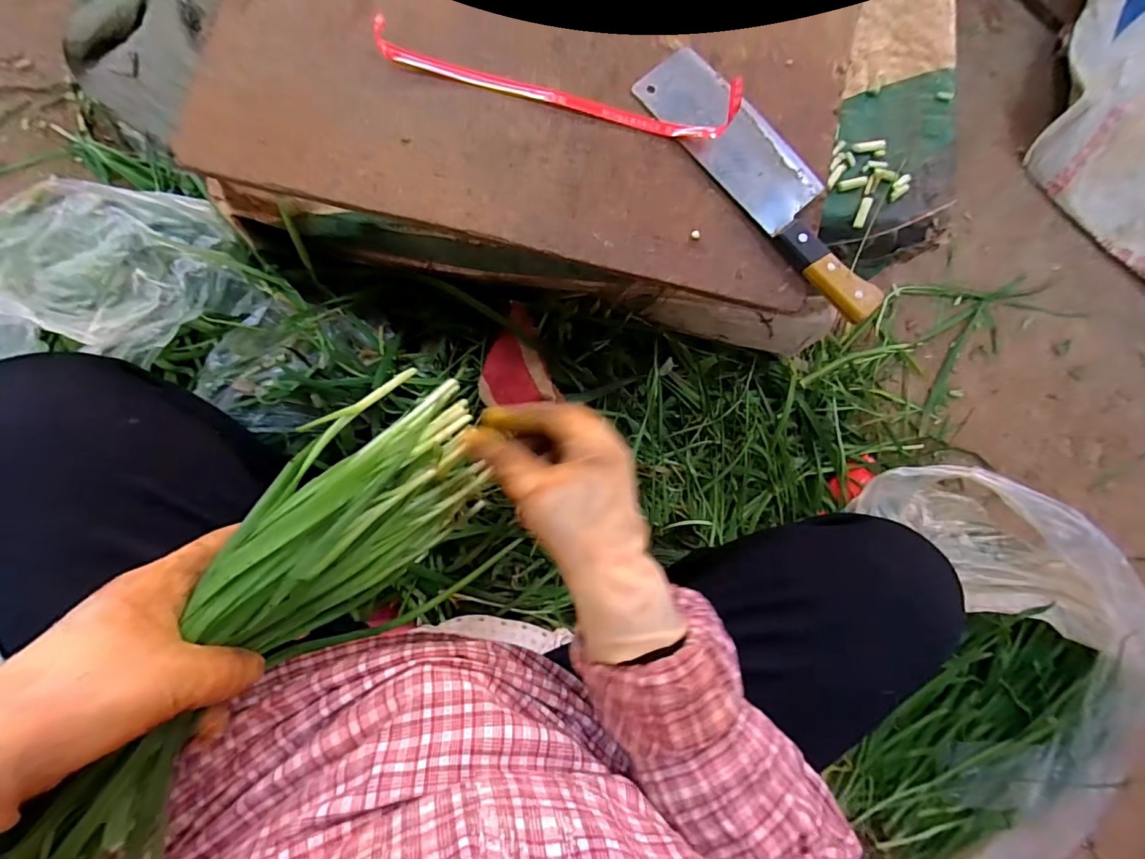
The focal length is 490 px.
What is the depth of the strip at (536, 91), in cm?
38.0
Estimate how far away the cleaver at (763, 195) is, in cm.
40.0
